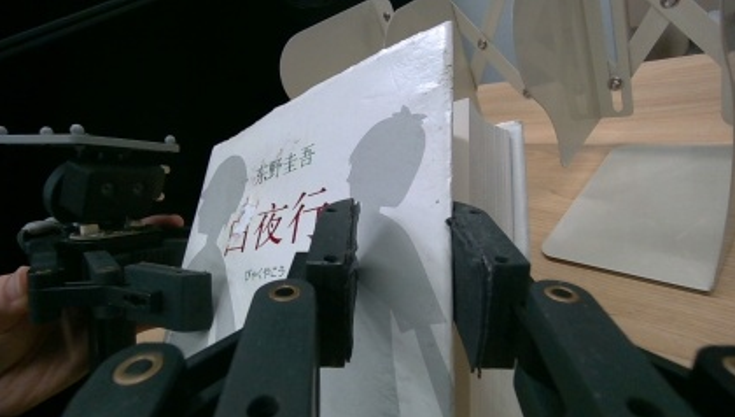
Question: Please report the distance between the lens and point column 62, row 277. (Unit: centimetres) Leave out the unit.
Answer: 18.5

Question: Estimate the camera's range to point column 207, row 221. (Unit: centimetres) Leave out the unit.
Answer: 18.6

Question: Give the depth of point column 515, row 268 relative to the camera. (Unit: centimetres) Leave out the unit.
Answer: 6.7

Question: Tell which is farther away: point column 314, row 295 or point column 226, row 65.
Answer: point column 226, row 65

